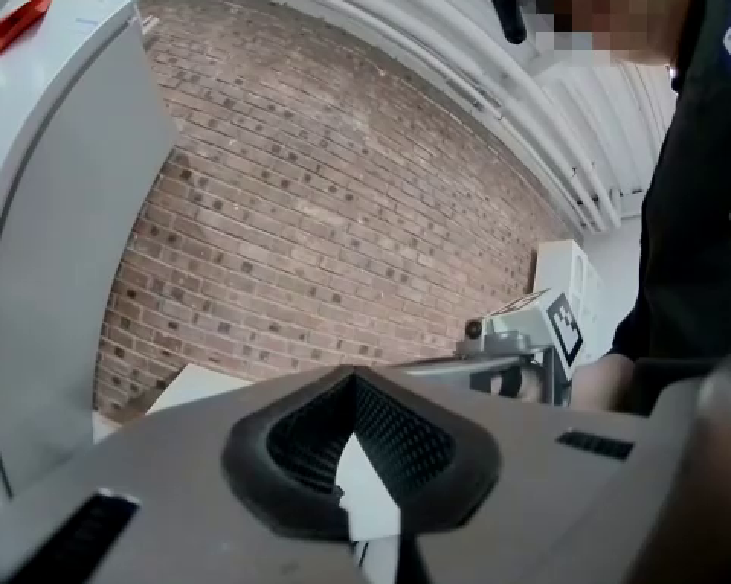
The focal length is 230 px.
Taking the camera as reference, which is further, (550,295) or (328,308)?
(328,308)

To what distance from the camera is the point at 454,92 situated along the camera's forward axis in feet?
3.636

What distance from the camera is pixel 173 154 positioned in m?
0.593

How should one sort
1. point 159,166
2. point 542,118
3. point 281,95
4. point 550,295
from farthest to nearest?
1. point 542,118
2. point 281,95
3. point 159,166
4. point 550,295

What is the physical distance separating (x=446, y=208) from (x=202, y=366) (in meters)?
1.315

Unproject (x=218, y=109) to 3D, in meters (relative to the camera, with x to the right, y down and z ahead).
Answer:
(-0.584, -0.714, 0.633)

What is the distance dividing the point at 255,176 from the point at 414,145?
0.797 m

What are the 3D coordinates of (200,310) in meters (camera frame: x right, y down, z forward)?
(-0.580, 0.081, 0.709)

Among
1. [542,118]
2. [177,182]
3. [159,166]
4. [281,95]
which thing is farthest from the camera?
[542,118]

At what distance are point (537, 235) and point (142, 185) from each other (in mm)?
2340

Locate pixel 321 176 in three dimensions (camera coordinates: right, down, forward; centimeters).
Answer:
(-17.8, -46.8, 84.2)

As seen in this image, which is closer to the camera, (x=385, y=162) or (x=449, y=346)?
(x=385, y=162)

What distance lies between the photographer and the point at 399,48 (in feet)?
2.942

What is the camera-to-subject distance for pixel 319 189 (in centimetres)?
84.6

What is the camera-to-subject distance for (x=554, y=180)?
149.1 centimetres

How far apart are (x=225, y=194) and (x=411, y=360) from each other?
1.074 metres

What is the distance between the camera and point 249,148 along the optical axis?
0.711 meters

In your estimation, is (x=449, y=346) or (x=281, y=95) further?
(x=449, y=346)

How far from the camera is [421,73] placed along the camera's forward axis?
102.4cm

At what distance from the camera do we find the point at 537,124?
44.18 inches

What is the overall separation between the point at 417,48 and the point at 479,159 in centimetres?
77.5

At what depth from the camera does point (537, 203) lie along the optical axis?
1.574 meters

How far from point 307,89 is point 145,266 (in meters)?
0.997
